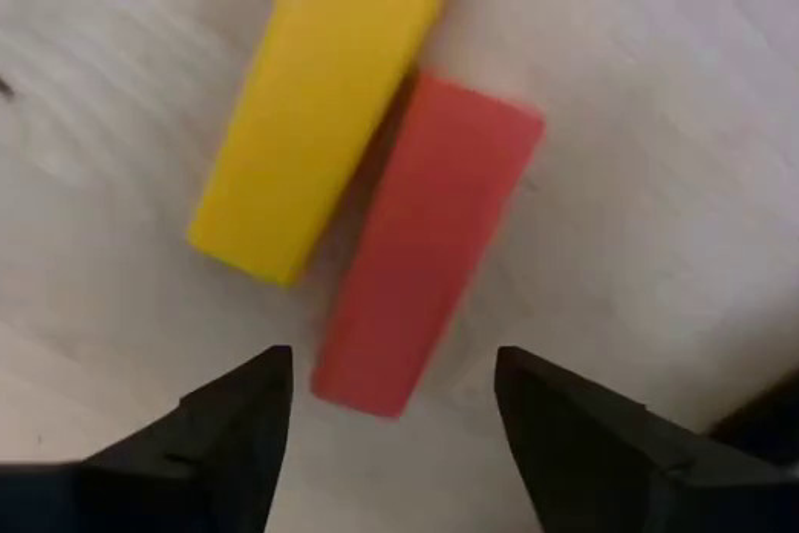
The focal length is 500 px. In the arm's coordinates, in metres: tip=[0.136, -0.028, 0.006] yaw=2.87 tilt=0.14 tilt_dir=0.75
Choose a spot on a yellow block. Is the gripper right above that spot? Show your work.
Yellow block: at (309, 130)
Where the gripper would land: (400, 358)
Gap right in the image: about -0.019 m
Gap up in the image: about 0.049 m
Image right, in the arm's axes = (cos(yaw), sin(yaw)) = (cos(2.87), sin(2.87)) = (-0.963, 0.268)
Image up, in the arm's axes = (-sin(yaw), cos(yaw)) = (-0.268, -0.963)
Move = gap right * image right + gap up * image up = -0.019 * (-0.963, 0.268) + 0.049 * (-0.268, -0.963) = (0.005, -0.052) m
New position = tip + move = (0.136, -0.028) + (0.005, -0.052) = (0.141, -0.080) m
Distance to move = sqrt(0.005^2 + (-0.052)^2) = 0.052 m
Lined up (within 0.02 m)? 0.052 >= 0.02, so no
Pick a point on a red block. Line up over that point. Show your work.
Red block: at (426, 238)
Where the gripper would land: (400, 358)
Gap right in the image: about 0.003 m
Gap up in the image: about 0.029 m
Image right, in the arm's axes = (cos(yaw), sin(yaw)) = (cos(2.87), sin(2.87)) = (-0.963, 0.268)
Image up, in the arm's axes = (-sin(yaw), cos(yaw)) = (-0.268, -0.963)
Move = gap right * image right + gap up * image up = 0.003 * (-0.963, 0.268) + 0.029 * (-0.268, -0.963) = (-0.011, -0.027) m
New position = tip + move = (0.136, -0.028) + (-0.011, -0.027) = (0.125, -0.055) m
Distance to move = sqrt((-0.011)^2 + (-0.027)^2) = 0.029 m
Lined up to begin with (within 0.02 m)? 0.029 >= 0.02, so no
